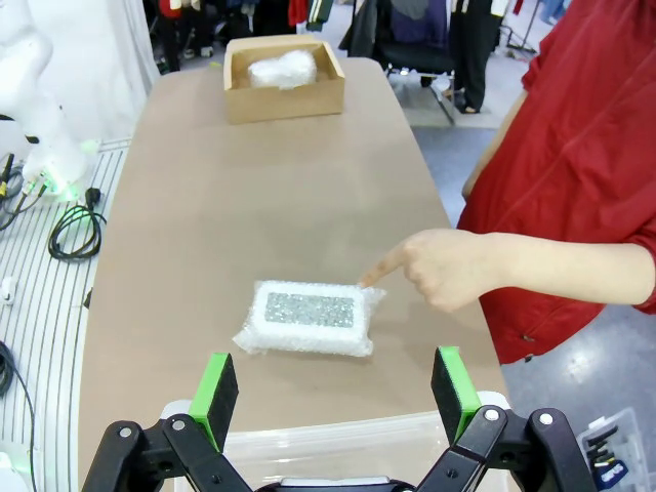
real distance the spot at column 292, row 355 to the spot at column 640, row 292: 463 mm
real distance the spot at column 402, row 467 to the spot at column 623, row 201: 440 mm
real distance the spot at column 74, row 297 to the spot at column 488, row 138: 2357 mm
lens-to-spot at column 74, row 297 distance: 640 mm
estimated depth of the spot at column 488, row 138: 2199 mm
depth difference (the spot at column 292, row 355 farther than the spot at column 402, row 467): 78 mm
depth excess of the spot at column 521, row 342 over the spot at column 640, row 292: 303 mm
